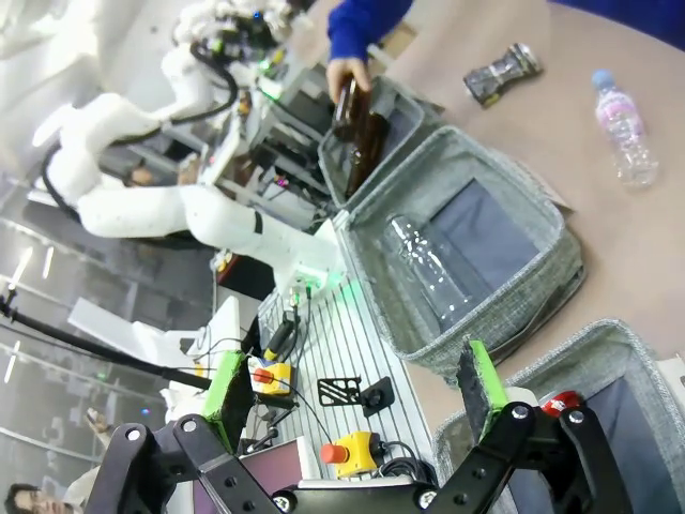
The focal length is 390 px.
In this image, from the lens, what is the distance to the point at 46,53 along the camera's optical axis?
3.052 meters

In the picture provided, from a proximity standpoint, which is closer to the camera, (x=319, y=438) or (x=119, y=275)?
(x=319, y=438)

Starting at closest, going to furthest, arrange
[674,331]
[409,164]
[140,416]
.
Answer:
[674,331] → [409,164] → [140,416]

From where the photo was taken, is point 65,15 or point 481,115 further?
point 65,15

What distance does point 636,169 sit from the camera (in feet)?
1.151

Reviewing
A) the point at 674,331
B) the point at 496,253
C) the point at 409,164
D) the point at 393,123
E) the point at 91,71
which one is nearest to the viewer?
the point at 674,331

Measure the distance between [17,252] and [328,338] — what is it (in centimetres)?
368.8

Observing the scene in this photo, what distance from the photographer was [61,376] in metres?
2.576

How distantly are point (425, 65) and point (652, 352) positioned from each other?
2.399ft

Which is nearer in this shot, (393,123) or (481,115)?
(481,115)

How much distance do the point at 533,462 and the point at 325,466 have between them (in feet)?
2.517

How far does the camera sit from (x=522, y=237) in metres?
0.450

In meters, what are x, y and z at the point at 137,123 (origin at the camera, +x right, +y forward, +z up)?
(-0.485, 0.794, 0.333)

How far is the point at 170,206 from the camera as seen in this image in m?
0.782

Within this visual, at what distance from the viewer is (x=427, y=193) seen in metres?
0.583

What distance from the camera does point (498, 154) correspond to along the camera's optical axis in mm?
453

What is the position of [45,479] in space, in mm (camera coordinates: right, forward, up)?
(-2283, 2030, -1644)

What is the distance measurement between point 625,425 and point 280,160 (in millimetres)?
2501

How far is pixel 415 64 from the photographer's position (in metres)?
0.814

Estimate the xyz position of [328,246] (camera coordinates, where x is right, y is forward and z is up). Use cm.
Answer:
(-4.0, 102.4, 4.7)

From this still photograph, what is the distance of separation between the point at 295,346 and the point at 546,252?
2.637 feet

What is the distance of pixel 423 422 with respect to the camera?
2.084 ft

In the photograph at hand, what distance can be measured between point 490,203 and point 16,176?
4704 mm
